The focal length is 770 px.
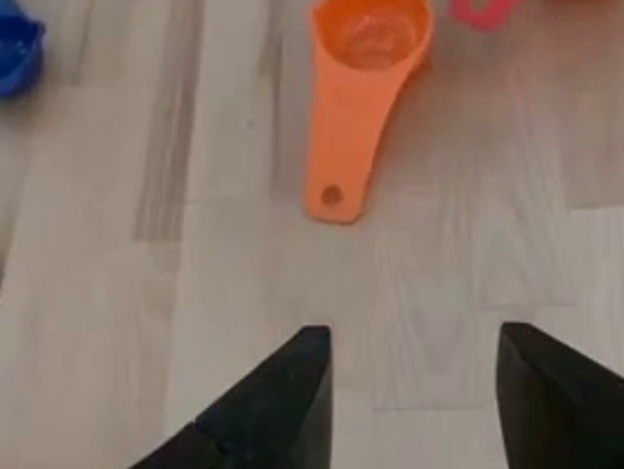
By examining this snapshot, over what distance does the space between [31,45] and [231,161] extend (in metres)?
0.135

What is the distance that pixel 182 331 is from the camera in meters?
0.359

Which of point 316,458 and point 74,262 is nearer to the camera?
point 316,458

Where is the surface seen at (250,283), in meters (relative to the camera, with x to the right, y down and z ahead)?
(-0.029, 0.023, 0.363)

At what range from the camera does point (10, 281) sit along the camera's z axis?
1.271ft

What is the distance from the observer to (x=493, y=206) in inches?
14.02

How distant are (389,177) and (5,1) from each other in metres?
0.251

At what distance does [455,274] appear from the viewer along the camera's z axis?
0.346 metres

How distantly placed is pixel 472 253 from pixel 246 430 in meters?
0.288

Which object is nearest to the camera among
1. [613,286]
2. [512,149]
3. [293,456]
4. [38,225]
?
[293,456]

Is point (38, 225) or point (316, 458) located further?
point (38, 225)

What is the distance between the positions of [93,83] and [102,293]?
12.8 cm

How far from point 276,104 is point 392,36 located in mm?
70

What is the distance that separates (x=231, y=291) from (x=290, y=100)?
10.9 centimetres

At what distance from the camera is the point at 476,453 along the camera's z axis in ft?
1.028

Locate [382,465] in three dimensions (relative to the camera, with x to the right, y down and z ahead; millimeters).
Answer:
(30, 97, 319)

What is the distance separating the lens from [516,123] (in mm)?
372

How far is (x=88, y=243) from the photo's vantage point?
0.388m

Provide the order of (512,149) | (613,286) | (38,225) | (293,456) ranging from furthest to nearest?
(38,225) → (512,149) → (613,286) → (293,456)

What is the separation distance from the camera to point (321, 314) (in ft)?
1.148

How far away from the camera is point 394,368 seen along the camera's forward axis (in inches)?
13.14

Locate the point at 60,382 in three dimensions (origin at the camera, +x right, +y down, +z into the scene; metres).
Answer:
(-0.118, 0.069, 0.360)

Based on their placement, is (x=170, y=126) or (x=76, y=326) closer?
(x=76, y=326)
